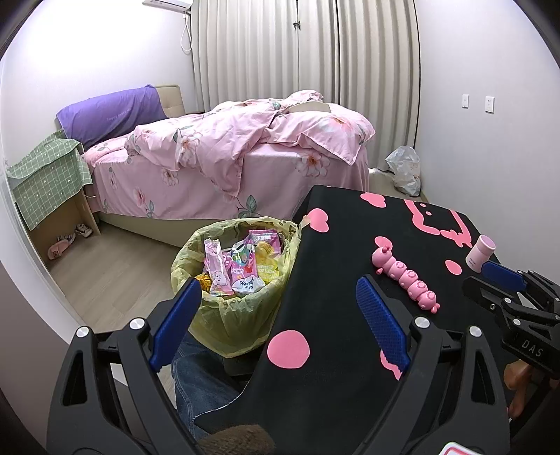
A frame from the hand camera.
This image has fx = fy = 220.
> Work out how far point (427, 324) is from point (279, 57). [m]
Close to 2.633 m.
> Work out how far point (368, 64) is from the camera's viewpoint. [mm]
Around 1639 mm.
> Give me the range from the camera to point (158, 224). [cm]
Estimated at 106.3 cm.
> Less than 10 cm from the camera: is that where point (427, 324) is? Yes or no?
Yes.
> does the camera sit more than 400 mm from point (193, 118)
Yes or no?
Yes.
